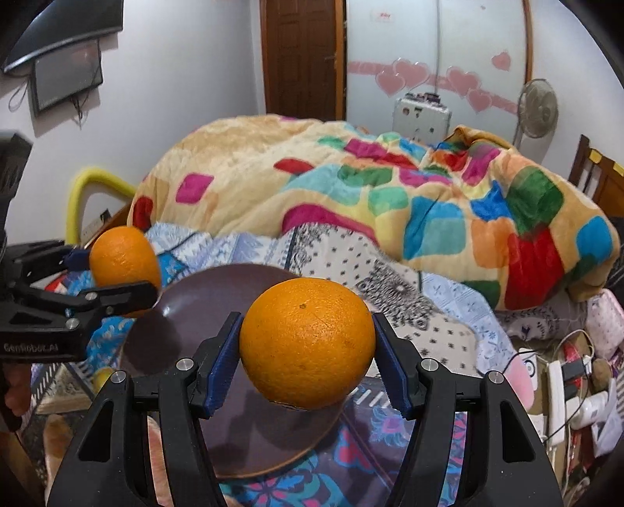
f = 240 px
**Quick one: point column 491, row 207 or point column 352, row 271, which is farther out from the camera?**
point column 491, row 207

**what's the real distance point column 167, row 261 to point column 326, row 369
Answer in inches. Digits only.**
13.9

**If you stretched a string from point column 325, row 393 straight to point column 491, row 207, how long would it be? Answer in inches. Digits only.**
21.0

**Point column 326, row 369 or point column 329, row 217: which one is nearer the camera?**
point column 326, row 369

